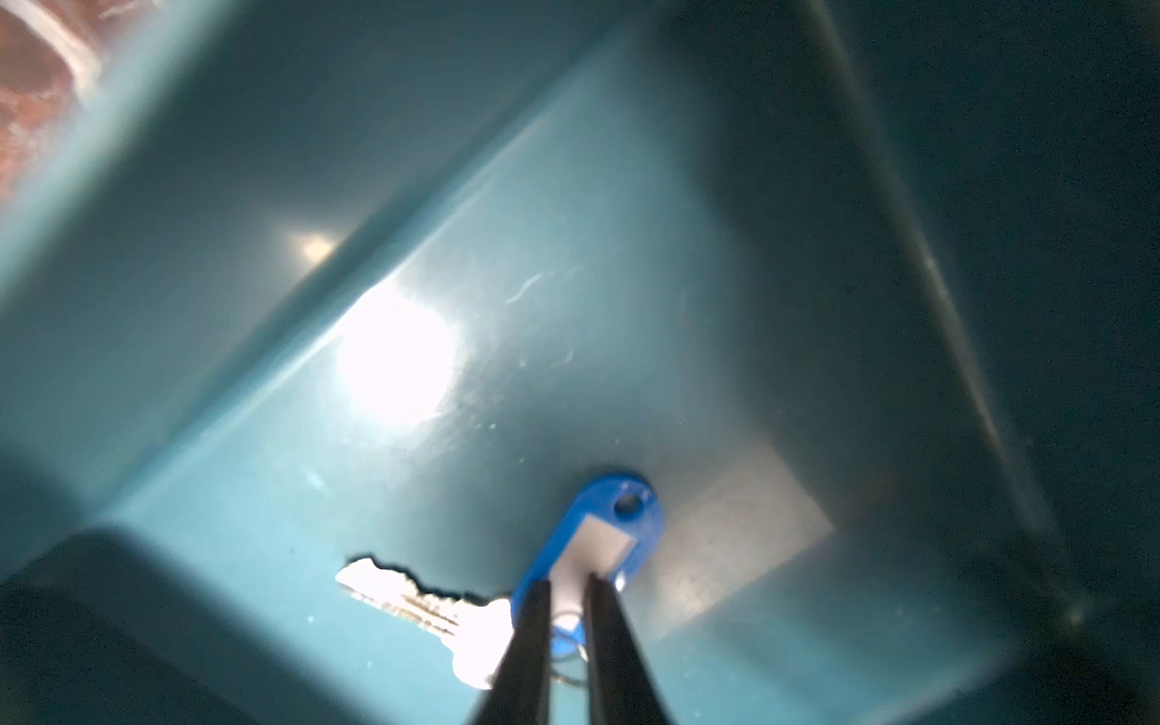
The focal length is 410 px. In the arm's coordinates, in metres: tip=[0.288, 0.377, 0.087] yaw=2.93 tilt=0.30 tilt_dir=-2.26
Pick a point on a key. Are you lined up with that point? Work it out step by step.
Key: at (473, 628)
Going straight down, the gripper lands at: (569, 598)
Gap right in the image ≈ -0.022 m
Gap up in the image ≈ -0.010 m
Image right, in the arm's axes = (cos(yaw), sin(yaw)) = (cos(2.93), sin(2.93)) = (-0.978, 0.210)
Image up, in the arm's axes = (-sin(yaw), cos(yaw)) = (-0.210, -0.978)
Move = gap right · image right + gap up · image up = -0.022 · (-0.978, 0.210) + (-0.010) · (-0.210, -0.978) = (0.024, 0.005) m
Goal = tip + move = (0.288, 0.377) + (0.024, 0.005) = (0.312, 0.382) m
Distance to move = √(0.024² + 0.005²) = 0.025 m
Lined up (within 0.02 m)? 0.025 ≥ 0.02, so no
